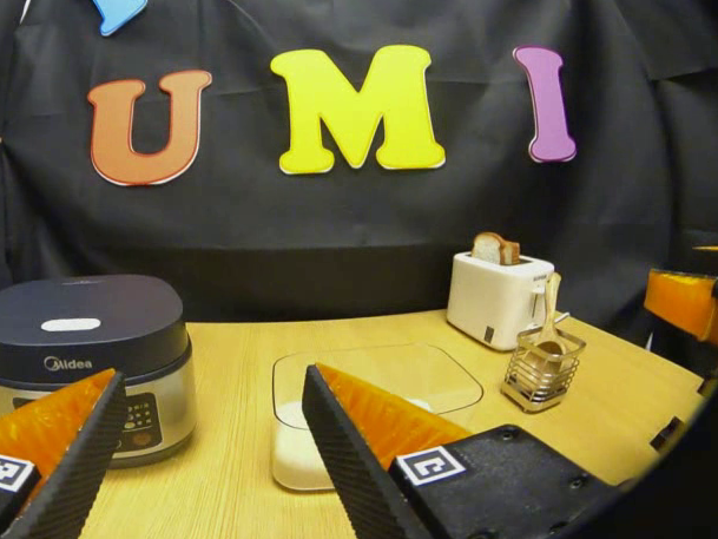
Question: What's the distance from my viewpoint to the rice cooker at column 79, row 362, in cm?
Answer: 19.5 cm

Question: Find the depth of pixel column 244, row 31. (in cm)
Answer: 61.4 cm

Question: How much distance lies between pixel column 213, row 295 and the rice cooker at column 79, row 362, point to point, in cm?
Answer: 54.3 cm

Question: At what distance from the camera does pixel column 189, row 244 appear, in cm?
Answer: 67.8 cm

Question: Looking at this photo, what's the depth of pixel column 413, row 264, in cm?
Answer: 74.4 cm

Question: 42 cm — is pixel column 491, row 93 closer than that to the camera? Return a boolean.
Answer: false

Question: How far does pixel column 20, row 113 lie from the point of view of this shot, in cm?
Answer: 54.8 cm

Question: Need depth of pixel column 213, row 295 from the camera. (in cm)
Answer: 72.5 cm

